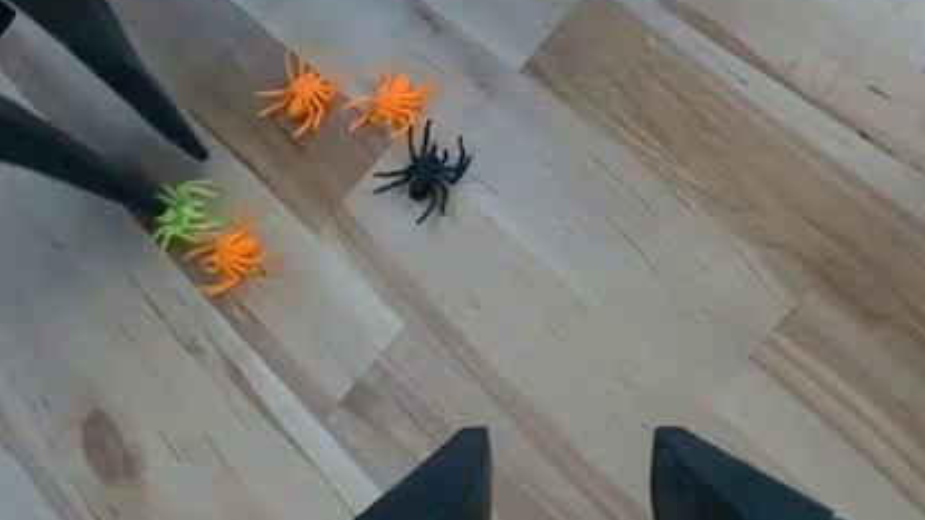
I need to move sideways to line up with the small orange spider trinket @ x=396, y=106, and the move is 2.0 inches to the left.
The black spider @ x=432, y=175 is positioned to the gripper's left.
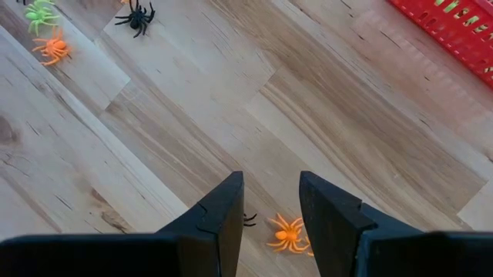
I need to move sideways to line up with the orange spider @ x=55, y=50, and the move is 7.1 inches to the left.
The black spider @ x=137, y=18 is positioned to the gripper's left.
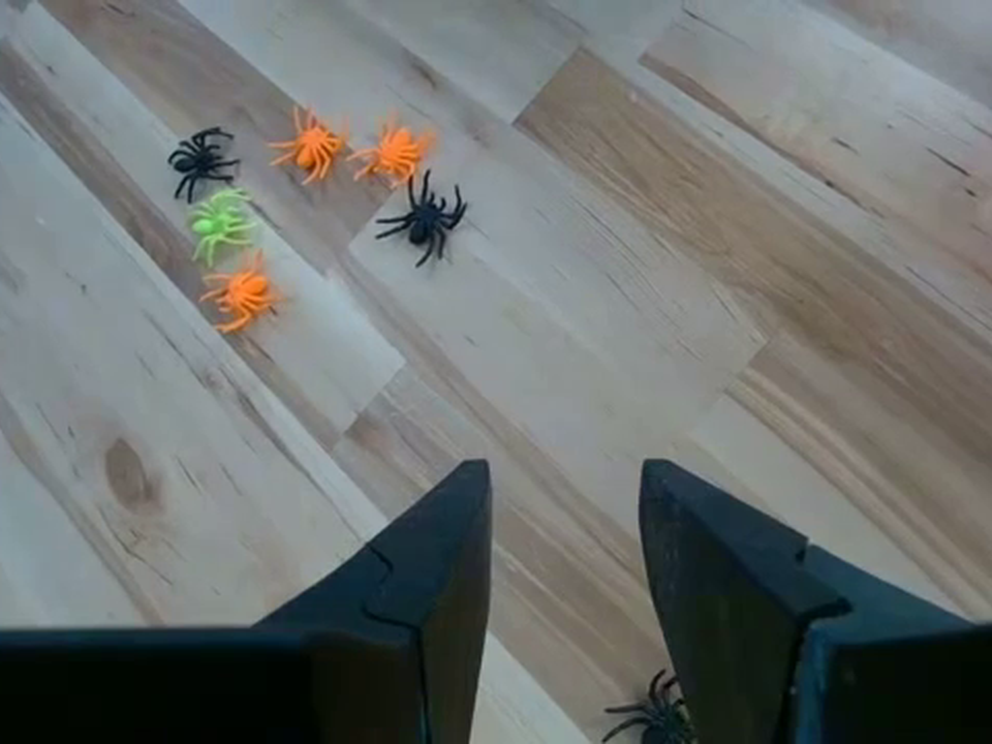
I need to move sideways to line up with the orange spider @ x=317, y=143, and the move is 3.5 inches to the left.
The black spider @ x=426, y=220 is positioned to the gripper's left.
